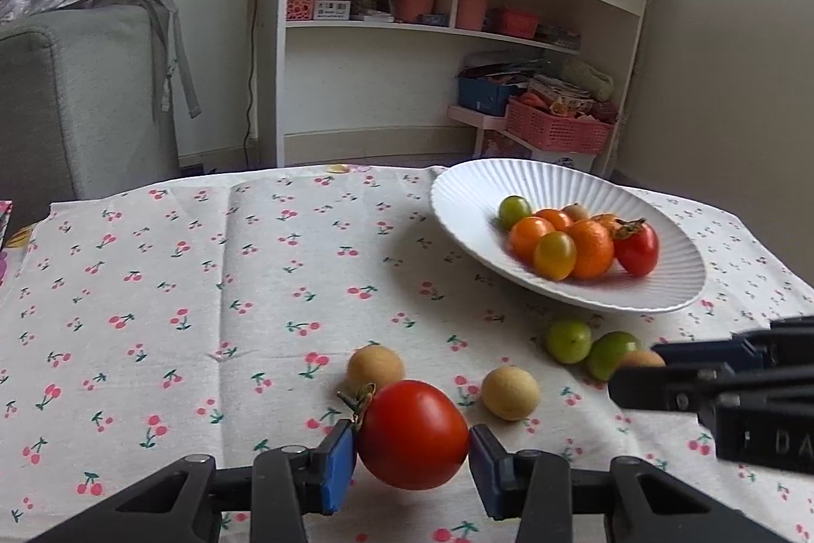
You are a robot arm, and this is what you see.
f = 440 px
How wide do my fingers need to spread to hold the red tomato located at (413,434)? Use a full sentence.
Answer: In reality, the red tomato located at (413,434) is 3.6 cm wide.
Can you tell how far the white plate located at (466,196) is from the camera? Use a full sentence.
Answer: Along the camera's viewing axis, the white plate located at (466,196) is 31.7 cm out.
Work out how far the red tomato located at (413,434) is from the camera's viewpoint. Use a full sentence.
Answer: From where the picture was taken, the red tomato located at (413,434) is about 13.5 cm away.
